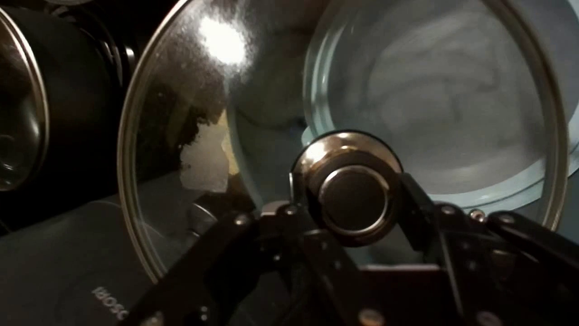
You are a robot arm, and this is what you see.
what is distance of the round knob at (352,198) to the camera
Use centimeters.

15.6 cm

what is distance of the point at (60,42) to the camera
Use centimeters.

32.7 cm

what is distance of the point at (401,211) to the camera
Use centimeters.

16.0 cm

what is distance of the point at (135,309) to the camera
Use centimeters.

7.9 cm

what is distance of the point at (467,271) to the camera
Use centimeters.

8.6 cm

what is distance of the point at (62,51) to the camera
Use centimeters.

32.4 cm

